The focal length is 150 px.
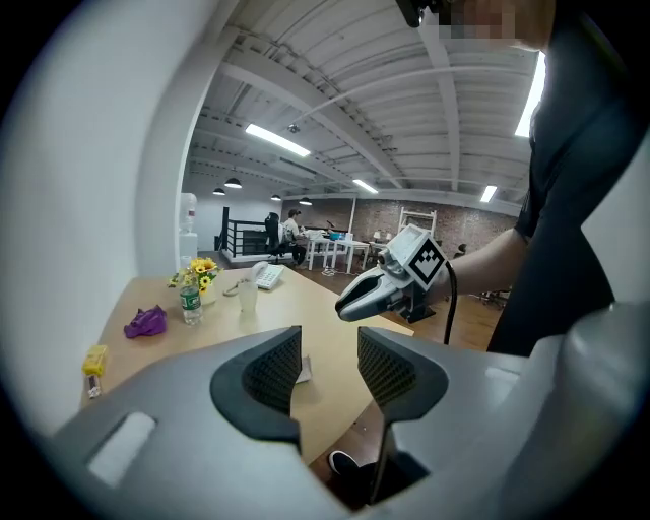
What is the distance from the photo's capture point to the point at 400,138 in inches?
90.50

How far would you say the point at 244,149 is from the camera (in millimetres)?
3372

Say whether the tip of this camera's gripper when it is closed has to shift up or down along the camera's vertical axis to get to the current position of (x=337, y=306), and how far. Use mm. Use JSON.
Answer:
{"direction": "down", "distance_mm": 34}

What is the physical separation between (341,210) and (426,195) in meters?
2.895

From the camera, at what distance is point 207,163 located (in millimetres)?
3993

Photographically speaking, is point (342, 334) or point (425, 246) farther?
point (342, 334)

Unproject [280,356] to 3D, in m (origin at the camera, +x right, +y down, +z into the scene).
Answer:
(-0.025, 0.054, 0.072)

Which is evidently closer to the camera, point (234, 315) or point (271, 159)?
point (234, 315)

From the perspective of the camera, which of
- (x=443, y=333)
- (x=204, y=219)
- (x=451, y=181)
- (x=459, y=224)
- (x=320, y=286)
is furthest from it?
(x=204, y=219)

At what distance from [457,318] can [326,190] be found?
549.7 cm

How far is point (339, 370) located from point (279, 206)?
6.174m

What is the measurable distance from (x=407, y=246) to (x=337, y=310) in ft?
0.521

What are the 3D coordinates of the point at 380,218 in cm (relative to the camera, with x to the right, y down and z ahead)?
(183.0, -131.1, 500.8)

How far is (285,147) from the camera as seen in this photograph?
2286mm

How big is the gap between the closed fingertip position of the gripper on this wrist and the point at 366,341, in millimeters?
28

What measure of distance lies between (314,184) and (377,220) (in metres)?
2.514

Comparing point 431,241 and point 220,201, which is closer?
point 431,241

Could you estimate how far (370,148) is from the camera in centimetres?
255.6

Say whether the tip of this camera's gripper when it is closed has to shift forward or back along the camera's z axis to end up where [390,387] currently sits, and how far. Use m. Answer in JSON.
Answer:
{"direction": "back", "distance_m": 0.048}

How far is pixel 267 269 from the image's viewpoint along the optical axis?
859mm

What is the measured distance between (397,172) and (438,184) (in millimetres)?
1468

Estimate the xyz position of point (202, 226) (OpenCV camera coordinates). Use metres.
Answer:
(-4.325, -1.051, 4.448)

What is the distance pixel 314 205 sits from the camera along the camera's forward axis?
19.205 ft

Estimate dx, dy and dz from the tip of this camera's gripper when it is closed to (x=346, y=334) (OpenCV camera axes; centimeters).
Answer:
(6.4, 22.6, 40.4)

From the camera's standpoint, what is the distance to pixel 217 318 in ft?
1.507

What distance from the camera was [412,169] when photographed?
3.381m

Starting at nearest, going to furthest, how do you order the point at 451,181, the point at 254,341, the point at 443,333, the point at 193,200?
the point at 254,341 → the point at 193,200 → the point at 443,333 → the point at 451,181
